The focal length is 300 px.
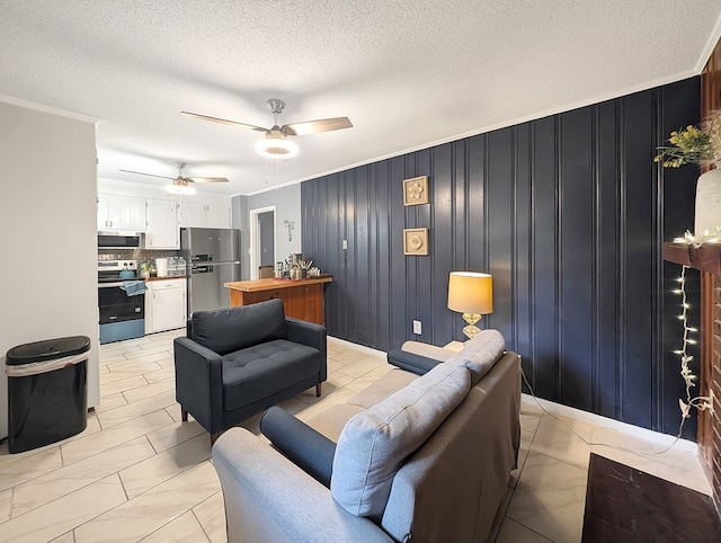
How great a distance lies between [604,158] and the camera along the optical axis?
2.24 meters

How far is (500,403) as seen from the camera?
1.38m

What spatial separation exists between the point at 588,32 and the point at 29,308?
13.3ft

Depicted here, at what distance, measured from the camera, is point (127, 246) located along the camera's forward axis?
4.74 metres

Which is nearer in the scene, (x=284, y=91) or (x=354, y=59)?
(x=354, y=59)

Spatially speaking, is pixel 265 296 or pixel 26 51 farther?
pixel 265 296

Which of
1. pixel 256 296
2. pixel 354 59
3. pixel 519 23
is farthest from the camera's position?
pixel 256 296

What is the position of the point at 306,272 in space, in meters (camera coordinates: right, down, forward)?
(-0.75, 0.01, 4.20)

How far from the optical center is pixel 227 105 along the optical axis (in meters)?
2.33

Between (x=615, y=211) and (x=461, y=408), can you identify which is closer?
(x=461, y=408)

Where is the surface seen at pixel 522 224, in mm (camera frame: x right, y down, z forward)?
(1421, -411, 2625)

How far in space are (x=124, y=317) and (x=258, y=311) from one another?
3.07 metres

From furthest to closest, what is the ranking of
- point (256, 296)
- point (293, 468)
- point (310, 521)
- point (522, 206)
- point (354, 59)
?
point (256, 296)
point (522, 206)
point (354, 59)
point (293, 468)
point (310, 521)

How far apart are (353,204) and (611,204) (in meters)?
2.68

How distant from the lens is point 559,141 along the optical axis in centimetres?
242

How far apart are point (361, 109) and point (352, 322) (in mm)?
2639

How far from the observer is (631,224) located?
2.16m

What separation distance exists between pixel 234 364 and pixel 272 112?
2035 mm

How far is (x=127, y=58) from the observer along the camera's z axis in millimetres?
1776

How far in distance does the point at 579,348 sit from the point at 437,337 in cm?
127

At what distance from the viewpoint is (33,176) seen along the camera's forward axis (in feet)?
7.31

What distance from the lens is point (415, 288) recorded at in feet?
11.3

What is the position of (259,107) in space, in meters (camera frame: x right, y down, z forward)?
(-0.80, -1.30, 2.38)
